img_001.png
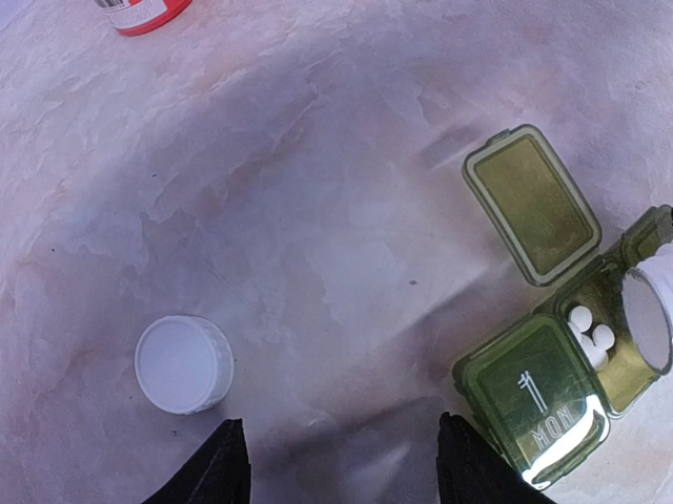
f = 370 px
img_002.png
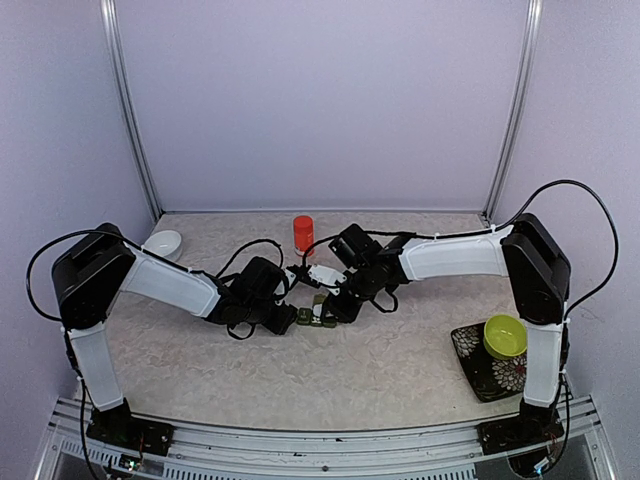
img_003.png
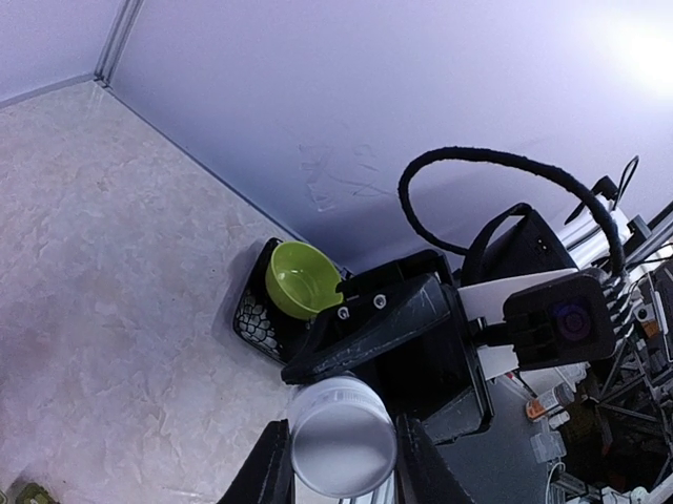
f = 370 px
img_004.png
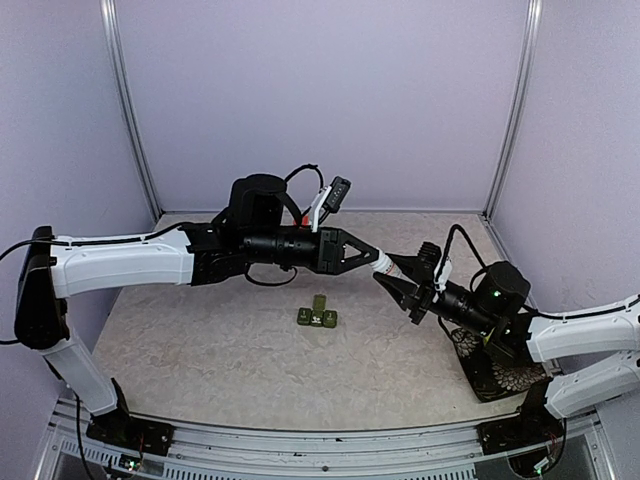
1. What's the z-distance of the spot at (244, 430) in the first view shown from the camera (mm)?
102 millimetres
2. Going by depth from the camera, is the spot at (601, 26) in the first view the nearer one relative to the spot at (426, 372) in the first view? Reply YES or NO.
NO
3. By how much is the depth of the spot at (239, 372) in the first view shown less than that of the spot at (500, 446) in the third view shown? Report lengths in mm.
471 millimetres
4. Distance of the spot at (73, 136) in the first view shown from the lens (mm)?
140 millimetres
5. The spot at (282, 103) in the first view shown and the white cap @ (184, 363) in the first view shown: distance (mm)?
96 millimetres
